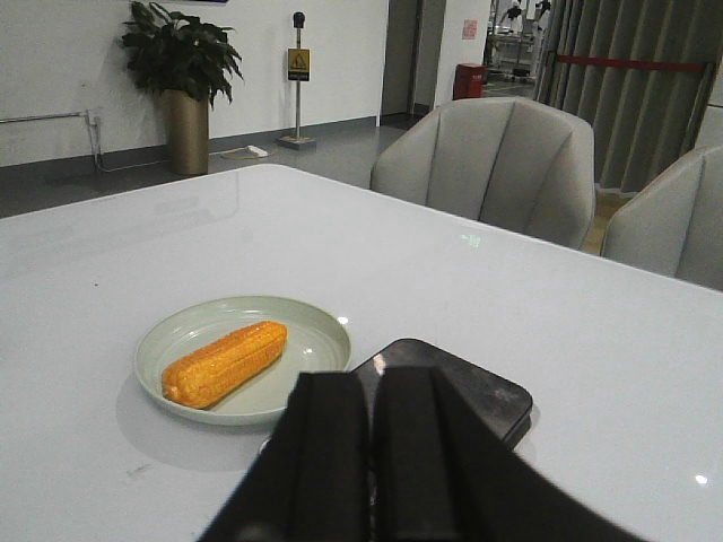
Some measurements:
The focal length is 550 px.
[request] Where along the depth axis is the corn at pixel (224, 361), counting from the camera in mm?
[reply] 471mm
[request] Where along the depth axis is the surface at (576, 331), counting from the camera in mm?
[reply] 642mm
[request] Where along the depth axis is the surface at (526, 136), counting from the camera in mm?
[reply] 1183mm
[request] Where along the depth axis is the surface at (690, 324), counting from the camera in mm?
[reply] 674mm
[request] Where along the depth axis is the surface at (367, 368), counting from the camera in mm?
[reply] 481mm
